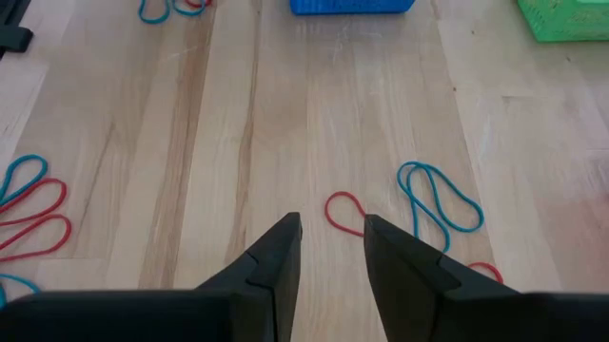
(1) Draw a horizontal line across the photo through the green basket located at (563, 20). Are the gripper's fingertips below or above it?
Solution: below
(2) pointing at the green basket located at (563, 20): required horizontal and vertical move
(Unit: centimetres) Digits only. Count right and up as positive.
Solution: [23.6, 8.9]
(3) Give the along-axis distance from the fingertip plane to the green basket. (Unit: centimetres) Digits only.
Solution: 23.1
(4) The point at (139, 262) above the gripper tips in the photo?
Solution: no
